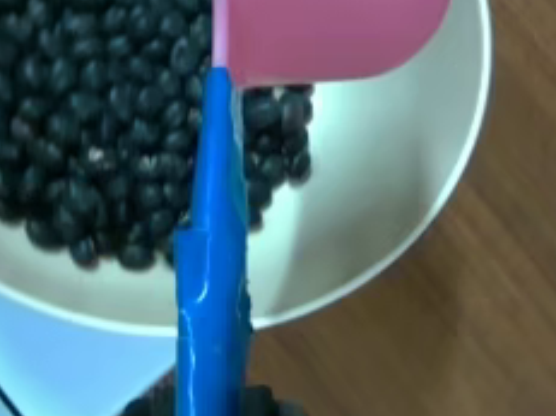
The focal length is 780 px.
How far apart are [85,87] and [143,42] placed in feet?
0.076

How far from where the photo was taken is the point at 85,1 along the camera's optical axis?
0.224 metres

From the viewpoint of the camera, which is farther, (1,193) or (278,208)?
(278,208)

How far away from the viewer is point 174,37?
0.232 metres

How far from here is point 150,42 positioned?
22.9cm

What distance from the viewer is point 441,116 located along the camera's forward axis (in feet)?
0.692

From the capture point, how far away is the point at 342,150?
24.7 centimetres

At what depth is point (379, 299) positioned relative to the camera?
29.2 cm

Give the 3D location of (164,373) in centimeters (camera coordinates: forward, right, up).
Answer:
(24.3, -3.5, -5.1)

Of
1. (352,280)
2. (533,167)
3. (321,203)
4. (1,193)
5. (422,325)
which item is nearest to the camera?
(352,280)

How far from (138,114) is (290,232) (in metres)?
0.058

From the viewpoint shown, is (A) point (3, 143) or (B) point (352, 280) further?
(A) point (3, 143)

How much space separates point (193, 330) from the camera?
0.079 metres

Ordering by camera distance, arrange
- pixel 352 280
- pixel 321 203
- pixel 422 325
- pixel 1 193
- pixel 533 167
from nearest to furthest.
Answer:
pixel 352 280, pixel 1 193, pixel 321 203, pixel 422 325, pixel 533 167

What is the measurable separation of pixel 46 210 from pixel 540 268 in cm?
19.4

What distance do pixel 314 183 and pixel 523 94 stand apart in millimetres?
129

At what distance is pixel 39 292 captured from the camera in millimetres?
178

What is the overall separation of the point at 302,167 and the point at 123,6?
0.074m

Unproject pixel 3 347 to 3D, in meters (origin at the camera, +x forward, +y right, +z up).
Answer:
(0.229, -0.082, -0.041)

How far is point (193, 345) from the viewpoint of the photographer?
79mm

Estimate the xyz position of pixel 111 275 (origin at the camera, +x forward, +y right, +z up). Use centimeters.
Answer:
(22.0, -4.7, -1.9)

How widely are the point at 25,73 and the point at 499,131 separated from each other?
19.4 centimetres

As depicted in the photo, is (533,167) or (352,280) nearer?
(352,280)
